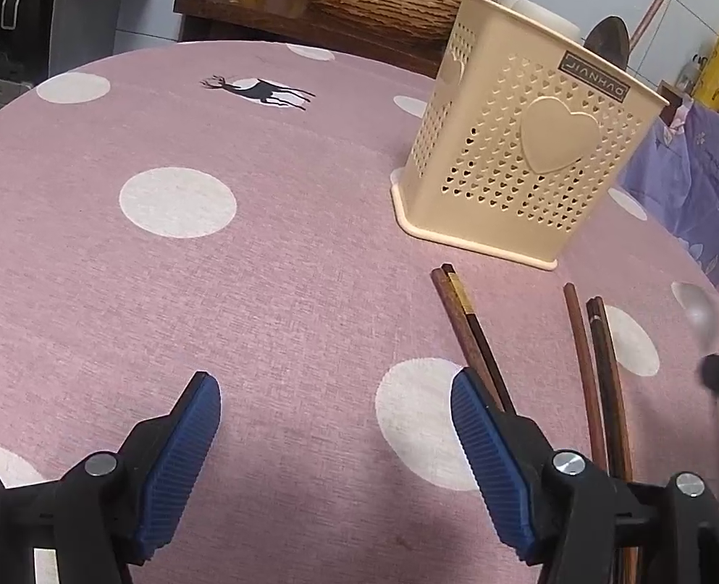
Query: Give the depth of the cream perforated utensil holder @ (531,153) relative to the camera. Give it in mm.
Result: Roughly 245 mm.
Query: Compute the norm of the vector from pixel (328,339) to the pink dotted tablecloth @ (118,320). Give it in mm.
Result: Straight line: 95 mm.
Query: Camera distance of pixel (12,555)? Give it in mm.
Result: 50 mm or so.
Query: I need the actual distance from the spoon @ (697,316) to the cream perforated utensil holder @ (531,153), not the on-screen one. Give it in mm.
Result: My estimate is 300 mm.
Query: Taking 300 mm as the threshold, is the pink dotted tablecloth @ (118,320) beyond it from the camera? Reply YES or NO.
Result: NO
